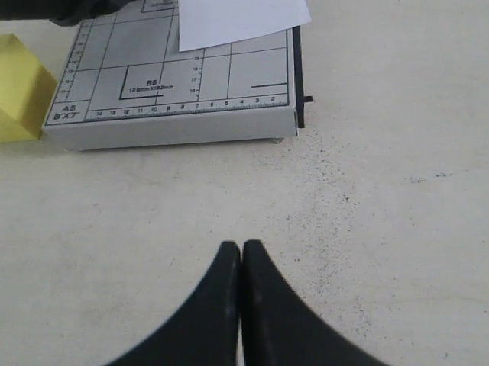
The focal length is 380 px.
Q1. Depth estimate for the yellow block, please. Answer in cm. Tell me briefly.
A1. I'd say 30.3 cm.

